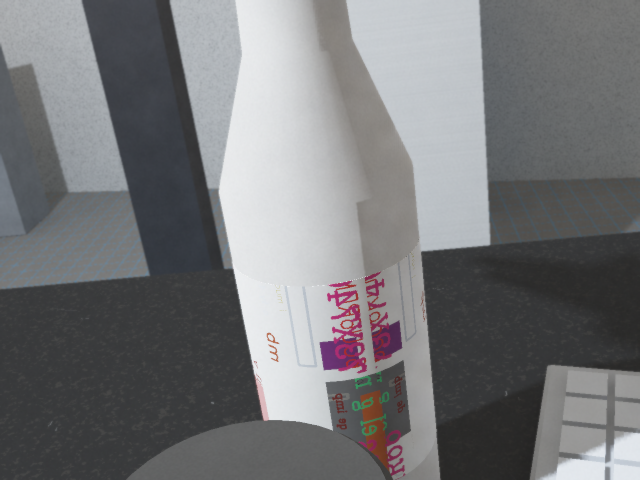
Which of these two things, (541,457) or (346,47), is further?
(541,457)

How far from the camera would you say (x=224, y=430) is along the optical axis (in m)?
0.18

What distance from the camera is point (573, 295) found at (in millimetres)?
415

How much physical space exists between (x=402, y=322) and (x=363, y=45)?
1188 millimetres

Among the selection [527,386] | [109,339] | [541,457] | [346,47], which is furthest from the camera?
[109,339]

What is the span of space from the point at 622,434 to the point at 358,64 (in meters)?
0.18

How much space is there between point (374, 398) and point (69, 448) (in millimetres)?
186

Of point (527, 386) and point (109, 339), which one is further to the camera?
point (109, 339)

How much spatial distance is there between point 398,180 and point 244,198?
4.4 cm

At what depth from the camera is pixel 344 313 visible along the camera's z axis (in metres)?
0.21

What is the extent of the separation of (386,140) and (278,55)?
0.04m

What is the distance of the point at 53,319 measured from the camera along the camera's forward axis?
0.47 meters

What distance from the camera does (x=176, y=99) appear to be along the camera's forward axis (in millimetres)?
1385

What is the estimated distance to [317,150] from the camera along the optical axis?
0.659 feet

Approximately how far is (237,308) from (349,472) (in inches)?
11.67

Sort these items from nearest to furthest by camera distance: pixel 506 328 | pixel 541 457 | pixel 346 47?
pixel 346 47
pixel 541 457
pixel 506 328

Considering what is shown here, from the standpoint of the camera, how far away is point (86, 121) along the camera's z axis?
9.769 ft

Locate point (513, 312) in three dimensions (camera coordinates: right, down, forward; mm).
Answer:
(106, 40, 406)

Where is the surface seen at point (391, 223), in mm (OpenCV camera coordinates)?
(20, -5, 212)

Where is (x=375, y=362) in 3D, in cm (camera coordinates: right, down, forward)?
(1.7, 3.7, 22.3)

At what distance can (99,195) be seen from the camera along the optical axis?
10.004 ft

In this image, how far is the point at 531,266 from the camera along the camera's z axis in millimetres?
453
